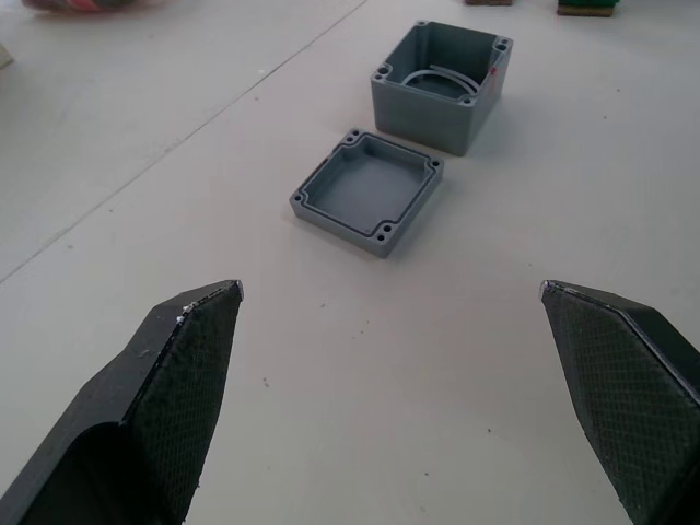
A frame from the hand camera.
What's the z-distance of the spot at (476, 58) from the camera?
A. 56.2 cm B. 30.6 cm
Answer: B
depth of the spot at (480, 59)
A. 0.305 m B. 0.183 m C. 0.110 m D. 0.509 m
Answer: A
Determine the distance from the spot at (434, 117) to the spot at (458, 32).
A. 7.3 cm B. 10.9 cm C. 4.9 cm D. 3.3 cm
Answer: A
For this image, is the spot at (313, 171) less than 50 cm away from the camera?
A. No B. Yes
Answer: B
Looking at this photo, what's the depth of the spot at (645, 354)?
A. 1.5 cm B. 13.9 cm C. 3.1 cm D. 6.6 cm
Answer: D
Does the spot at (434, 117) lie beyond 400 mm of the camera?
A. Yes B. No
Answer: B
